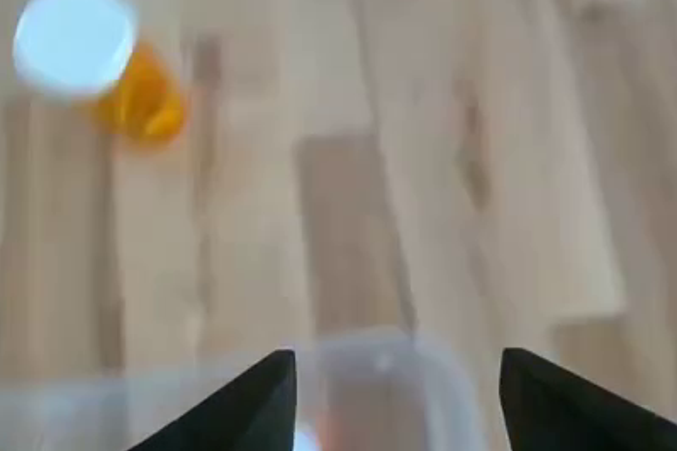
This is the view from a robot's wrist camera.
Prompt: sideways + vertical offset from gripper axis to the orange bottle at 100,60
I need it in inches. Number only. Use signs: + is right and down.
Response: -4.0, -2.4

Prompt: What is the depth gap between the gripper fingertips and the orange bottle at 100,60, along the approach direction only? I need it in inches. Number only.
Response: 4.5

